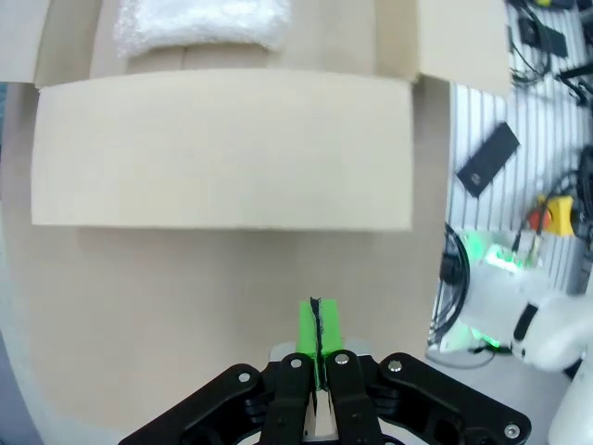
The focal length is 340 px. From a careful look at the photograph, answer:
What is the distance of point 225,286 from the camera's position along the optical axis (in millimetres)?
379

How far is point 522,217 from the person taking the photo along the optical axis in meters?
0.557

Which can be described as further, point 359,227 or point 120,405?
point 120,405

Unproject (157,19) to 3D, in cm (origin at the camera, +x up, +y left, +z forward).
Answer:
(20.5, 13.5, 26.7)

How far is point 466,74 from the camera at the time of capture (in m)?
0.259

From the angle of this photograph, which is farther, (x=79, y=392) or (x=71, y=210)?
(x=79, y=392)

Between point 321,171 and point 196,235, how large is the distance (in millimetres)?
179

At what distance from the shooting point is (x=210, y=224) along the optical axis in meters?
0.247

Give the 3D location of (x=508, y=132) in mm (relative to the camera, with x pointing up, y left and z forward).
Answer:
(173, -389, 510)

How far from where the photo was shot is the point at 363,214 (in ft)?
0.851

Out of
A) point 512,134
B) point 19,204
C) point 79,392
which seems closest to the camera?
point 19,204

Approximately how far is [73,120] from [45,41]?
0.341 ft

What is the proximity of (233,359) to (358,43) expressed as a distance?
1.344 feet

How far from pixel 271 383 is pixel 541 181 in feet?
2.282

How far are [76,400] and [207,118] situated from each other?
0.467 metres

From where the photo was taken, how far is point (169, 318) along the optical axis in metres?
0.380

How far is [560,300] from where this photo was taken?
344 mm

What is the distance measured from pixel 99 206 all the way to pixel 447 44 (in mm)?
331

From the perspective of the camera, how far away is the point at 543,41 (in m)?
0.476

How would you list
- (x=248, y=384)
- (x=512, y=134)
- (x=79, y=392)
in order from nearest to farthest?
(x=248, y=384) → (x=79, y=392) → (x=512, y=134)

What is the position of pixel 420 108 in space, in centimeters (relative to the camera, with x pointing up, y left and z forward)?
(14.1, -14.8, 36.2)

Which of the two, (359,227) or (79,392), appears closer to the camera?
(359,227)

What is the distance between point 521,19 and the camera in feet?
1.582
